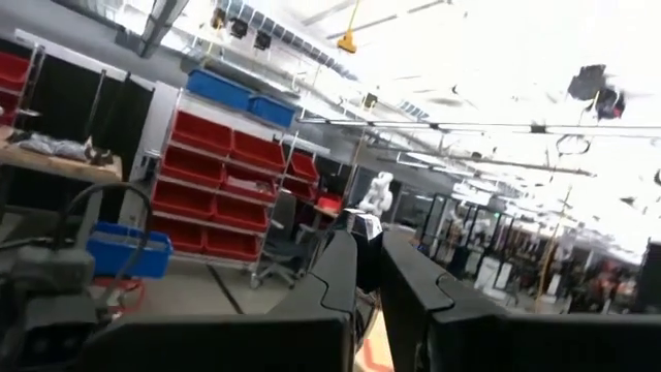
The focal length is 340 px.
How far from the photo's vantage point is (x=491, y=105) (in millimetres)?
4447

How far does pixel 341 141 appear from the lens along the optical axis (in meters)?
5.442

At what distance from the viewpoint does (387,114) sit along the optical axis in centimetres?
515.7

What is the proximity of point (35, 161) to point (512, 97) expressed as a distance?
14.951ft

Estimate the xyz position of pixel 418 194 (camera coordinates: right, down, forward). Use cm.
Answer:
(139.5, 11.5, 535.9)

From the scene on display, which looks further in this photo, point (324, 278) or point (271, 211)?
point (271, 211)

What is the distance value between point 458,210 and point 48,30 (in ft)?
19.302

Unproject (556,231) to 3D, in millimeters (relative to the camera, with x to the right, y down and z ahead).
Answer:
(3163, 626, 4666)

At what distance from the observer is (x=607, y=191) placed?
14.689 ft

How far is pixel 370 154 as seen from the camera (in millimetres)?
5439

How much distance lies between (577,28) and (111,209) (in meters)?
4.534

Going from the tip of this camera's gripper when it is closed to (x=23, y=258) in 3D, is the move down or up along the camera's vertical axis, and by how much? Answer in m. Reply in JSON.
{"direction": "down", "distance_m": 0.045}

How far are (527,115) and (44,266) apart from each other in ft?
16.183

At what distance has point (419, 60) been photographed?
3986 mm

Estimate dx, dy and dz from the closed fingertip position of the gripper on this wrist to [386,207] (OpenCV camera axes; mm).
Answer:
(533, 175, 3201)

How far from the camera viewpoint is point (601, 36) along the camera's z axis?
9.025 feet

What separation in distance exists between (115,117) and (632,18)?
15.674ft

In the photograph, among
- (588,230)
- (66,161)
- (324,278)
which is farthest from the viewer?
(588,230)

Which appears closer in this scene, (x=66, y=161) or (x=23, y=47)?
(x=66, y=161)

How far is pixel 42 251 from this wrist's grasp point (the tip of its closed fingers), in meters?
0.345

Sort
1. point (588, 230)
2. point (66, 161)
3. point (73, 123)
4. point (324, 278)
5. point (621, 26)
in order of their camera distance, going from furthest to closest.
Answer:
point (588, 230)
point (73, 123)
point (621, 26)
point (66, 161)
point (324, 278)

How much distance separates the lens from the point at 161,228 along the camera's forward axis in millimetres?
3079

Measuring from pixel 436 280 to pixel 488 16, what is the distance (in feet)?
11.609

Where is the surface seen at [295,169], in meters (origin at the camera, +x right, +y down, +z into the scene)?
(-0.446, -0.218, 4.143)

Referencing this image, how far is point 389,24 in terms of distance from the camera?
11.516 feet

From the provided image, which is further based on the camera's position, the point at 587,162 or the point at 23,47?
the point at 587,162

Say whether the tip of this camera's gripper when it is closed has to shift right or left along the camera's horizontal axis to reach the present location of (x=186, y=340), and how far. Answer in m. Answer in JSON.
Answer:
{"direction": "left", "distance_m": 0.026}
